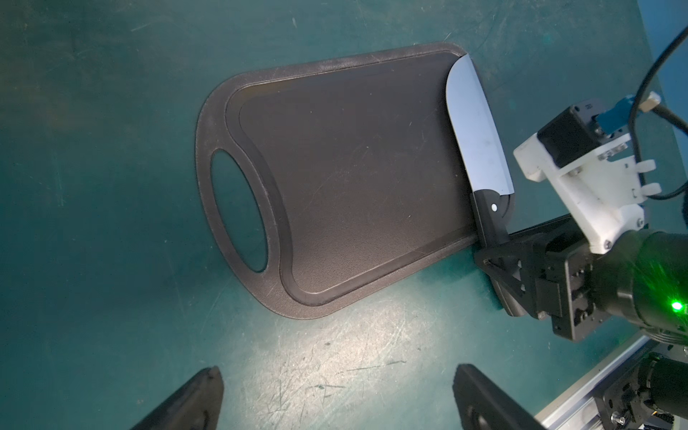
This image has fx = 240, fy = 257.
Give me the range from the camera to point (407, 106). 24.3 cm.
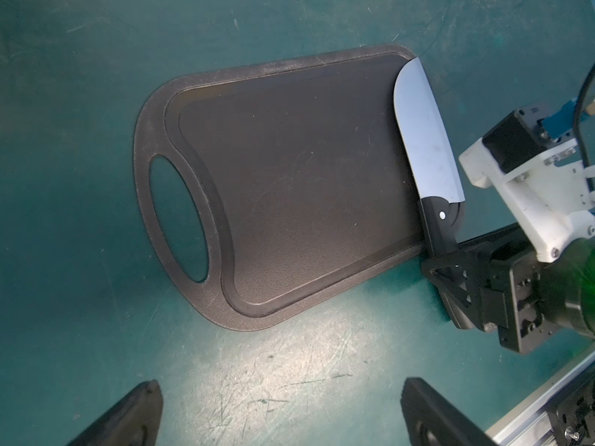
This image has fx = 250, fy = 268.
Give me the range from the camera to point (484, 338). 28.3 cm.
